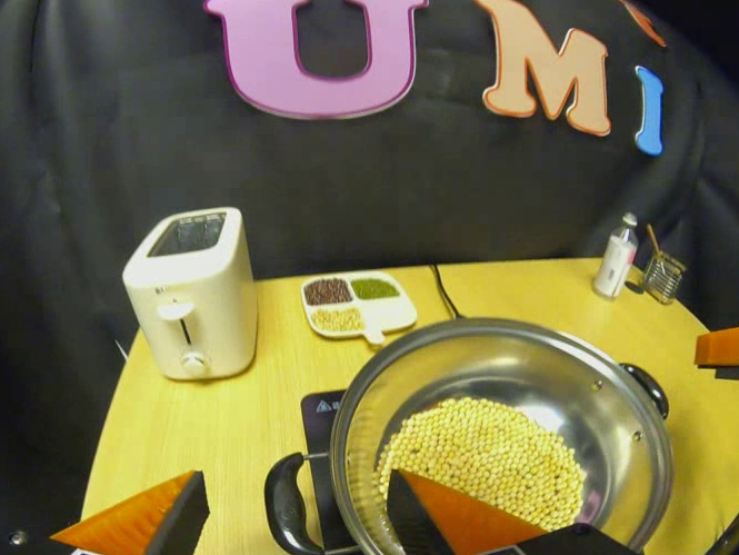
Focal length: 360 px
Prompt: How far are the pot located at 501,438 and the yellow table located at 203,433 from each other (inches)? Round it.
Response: 11 in

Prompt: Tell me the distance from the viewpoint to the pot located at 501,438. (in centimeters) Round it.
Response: 26 cm

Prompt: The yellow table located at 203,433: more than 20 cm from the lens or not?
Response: yes

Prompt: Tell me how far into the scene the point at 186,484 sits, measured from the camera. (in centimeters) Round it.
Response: 10 cm

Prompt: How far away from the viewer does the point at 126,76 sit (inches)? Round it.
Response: 13 in

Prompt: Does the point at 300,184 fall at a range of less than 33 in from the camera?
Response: yes

